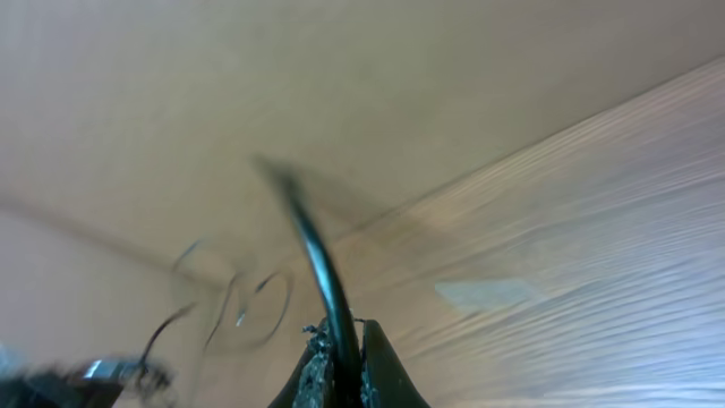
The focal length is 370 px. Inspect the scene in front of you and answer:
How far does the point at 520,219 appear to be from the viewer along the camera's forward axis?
1.903 feet

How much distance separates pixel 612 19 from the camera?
46.0 cm

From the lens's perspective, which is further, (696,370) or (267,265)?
(267,265)

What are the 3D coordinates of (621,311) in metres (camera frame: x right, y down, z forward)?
(0.315, 0.131, 0.438)

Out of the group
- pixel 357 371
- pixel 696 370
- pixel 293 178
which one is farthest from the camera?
pixel 293 178

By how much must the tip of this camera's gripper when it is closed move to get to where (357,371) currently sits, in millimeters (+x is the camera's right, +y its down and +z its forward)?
(0, 1, -17)

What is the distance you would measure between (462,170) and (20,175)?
87.4 centimetres

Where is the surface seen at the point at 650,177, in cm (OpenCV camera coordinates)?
(38.4, -3.2, 48.0)

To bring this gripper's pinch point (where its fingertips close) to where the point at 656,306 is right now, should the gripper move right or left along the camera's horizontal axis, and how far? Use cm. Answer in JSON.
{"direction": "right", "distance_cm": 34.0}

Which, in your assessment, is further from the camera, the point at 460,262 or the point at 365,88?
the point at 460,262

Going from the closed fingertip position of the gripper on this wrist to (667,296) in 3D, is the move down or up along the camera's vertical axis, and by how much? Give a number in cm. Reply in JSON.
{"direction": "down", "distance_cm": 7.3}

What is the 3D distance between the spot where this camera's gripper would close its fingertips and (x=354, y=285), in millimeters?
687

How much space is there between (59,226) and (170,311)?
350 millimetres

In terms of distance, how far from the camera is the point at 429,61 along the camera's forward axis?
512 mm

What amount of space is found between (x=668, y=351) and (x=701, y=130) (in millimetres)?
282

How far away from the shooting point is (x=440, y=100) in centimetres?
56.2

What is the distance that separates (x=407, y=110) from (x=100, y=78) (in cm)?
46.7

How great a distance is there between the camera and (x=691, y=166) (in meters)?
0.46

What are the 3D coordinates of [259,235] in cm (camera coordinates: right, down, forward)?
(-23.9, 8.0, 88.5)

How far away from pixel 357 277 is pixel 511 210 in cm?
33.7

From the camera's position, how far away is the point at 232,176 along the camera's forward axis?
2.346 feet

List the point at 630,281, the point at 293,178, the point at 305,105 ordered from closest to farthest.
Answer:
the point at 630,281, the point at 305,105, the point at 293,178

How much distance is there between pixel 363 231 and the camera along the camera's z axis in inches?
32.50

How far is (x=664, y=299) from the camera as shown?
0.41 metres

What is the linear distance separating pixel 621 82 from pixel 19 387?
814mm

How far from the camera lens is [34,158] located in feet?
2.27
